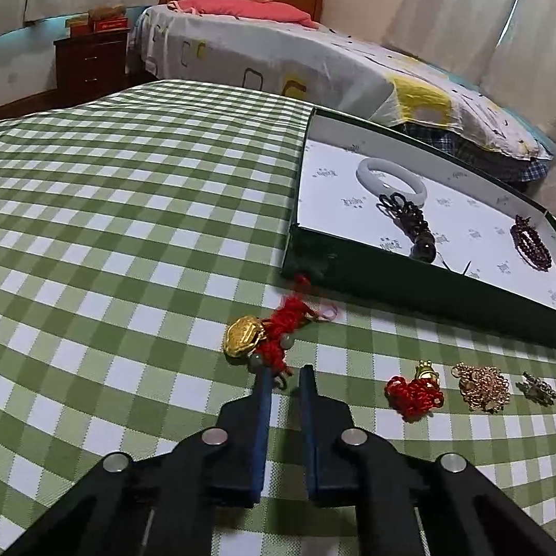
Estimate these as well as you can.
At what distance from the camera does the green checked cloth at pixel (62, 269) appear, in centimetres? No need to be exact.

I'd say 14 centimetres.

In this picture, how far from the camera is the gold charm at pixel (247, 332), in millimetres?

The camera is 136 millimetres from the gold charm at pixel (247, 332).

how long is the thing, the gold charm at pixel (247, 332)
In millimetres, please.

Looks like 21 millimetres.

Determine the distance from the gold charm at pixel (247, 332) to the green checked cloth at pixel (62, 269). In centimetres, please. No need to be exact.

Straight line: 11 centimetres.

